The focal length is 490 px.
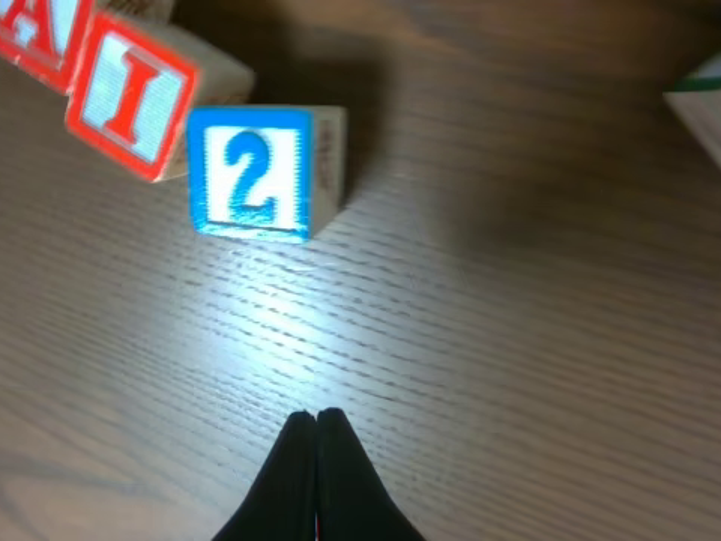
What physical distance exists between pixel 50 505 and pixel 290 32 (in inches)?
9.05

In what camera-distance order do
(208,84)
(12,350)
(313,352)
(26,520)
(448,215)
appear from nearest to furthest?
(208,84) < (448,215) < (313,352) < (12,350) < (26,520)

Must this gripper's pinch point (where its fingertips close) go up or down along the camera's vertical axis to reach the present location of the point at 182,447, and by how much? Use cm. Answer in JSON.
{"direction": "down", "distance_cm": 3.3}

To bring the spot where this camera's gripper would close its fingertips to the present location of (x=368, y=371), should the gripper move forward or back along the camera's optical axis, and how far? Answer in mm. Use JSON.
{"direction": "forward", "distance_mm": 57}

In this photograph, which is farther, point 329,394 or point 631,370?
point 329,394

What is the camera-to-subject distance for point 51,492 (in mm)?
208

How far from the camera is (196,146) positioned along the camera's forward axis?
10.8 centimetres

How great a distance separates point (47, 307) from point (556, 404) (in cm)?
17.7

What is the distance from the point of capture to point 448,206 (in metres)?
0.130

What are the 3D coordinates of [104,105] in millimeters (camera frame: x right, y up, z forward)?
(-61, 39, 110)

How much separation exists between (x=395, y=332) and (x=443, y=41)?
0.257 ft

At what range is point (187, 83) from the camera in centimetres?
10.4

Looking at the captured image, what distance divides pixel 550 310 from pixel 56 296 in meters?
0.167

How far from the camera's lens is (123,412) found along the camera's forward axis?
0.181 meters

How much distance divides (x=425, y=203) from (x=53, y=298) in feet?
0.460

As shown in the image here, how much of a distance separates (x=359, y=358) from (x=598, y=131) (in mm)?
87

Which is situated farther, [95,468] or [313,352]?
[95,468]

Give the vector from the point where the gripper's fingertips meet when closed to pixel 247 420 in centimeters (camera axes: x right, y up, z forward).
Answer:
(-3.0, -1.8, 7.4)

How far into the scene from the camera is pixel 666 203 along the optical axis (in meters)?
0.120

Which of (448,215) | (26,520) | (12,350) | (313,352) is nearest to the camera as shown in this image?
(448,215)

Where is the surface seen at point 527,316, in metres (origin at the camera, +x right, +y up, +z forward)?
(0.044, -0.012, 0.135)

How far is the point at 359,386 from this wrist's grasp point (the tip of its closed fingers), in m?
0.061

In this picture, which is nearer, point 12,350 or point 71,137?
point 71,137

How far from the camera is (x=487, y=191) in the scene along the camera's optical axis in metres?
0.127

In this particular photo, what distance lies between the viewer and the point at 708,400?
0.435ft

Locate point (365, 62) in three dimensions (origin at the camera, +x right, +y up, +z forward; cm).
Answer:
(0.1, 5.2, 12.2)

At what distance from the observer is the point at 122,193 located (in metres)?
0.150
